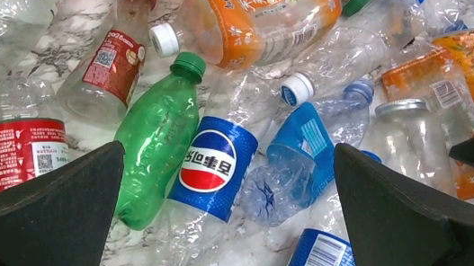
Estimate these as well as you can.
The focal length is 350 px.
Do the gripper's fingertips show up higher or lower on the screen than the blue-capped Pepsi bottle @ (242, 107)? In the photo, the gripper's fingertips appear lower than the blue-capped Pepsi bottle @ (242, 107).
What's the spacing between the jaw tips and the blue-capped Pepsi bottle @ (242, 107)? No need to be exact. My estimate: 7in.
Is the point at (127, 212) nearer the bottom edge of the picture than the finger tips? Yes.
